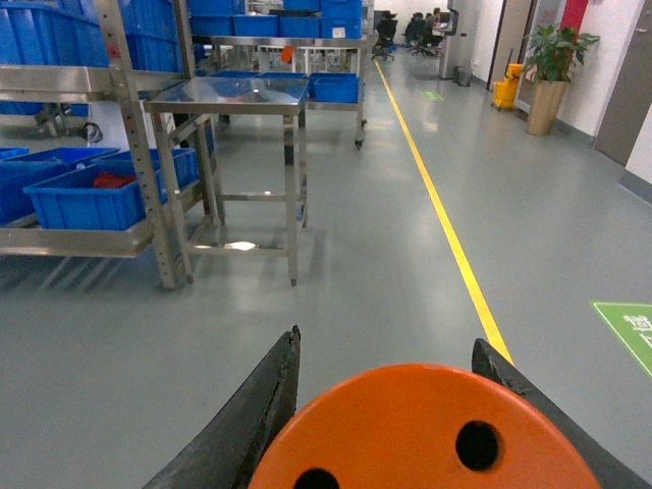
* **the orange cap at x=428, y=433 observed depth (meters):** 0.06
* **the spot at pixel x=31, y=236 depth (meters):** 1.50
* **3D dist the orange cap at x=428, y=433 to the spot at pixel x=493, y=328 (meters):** 1.71
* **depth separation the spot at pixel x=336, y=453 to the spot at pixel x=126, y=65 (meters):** 1.26
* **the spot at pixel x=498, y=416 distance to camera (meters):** 0.07
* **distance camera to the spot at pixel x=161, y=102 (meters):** 1.43
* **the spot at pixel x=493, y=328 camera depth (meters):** 1.63
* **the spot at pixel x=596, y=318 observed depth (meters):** 1.69
